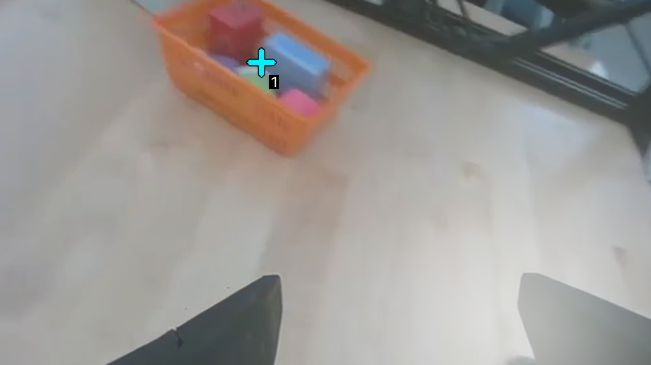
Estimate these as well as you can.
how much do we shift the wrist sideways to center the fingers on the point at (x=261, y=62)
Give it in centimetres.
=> Left 10.4 cm
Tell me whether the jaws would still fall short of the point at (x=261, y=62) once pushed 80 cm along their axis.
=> No
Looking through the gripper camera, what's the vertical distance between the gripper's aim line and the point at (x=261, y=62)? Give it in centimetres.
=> Up 5.3 cm
